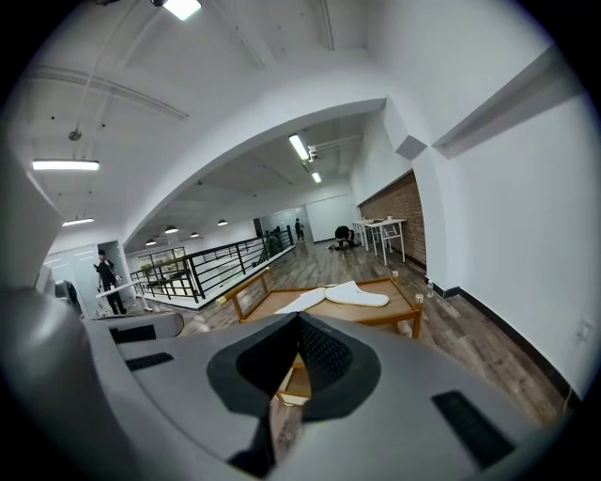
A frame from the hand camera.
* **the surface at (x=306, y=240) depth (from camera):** 518.1cm
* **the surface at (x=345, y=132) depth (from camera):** 282.1cm
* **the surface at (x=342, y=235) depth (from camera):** 421.9cm
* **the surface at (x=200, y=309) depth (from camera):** 209.5cm
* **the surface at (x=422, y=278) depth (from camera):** 152.1cm
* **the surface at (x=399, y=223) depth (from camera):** 214.1cm
